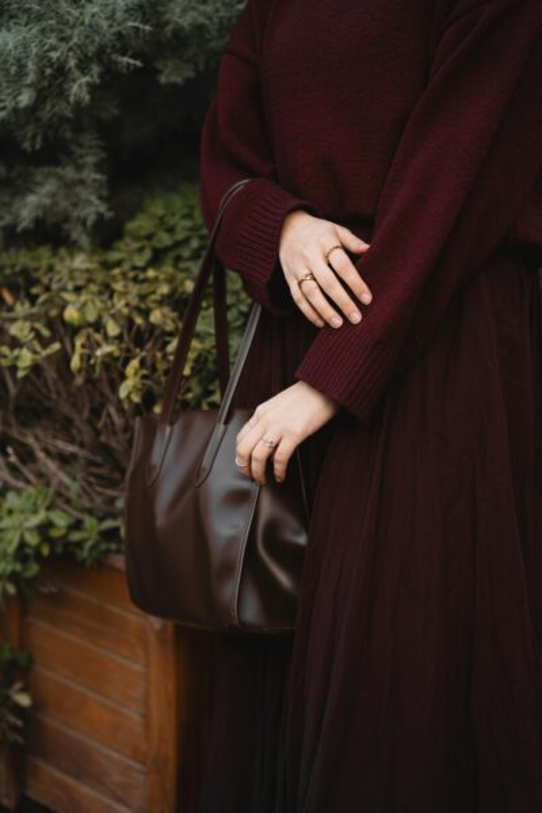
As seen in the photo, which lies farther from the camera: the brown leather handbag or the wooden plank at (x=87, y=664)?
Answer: The wooden plank is the farther one.
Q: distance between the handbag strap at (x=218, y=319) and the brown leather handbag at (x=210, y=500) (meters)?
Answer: Around 0.28 metres, point to point.
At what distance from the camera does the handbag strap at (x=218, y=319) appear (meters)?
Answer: About 1.67 metres from the camera.
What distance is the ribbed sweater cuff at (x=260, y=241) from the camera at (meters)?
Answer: Around 1.51 metres.
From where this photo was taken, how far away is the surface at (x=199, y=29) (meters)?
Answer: 2.11 metres from the camera.
